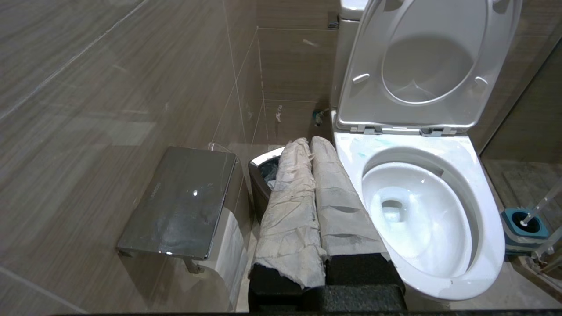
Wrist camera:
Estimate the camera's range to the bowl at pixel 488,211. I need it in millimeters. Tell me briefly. About 682mm.
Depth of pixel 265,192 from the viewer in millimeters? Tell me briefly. The depth is 884mm.
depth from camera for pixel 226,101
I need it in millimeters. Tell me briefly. Maybe 710mm.
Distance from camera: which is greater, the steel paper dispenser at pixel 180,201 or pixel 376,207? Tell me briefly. It would be pixel 376,207.
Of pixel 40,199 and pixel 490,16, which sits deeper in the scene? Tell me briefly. Pixel 490,16 is the farther one.
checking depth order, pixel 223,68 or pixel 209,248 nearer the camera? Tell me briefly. Pixel 209,248 sits closer.
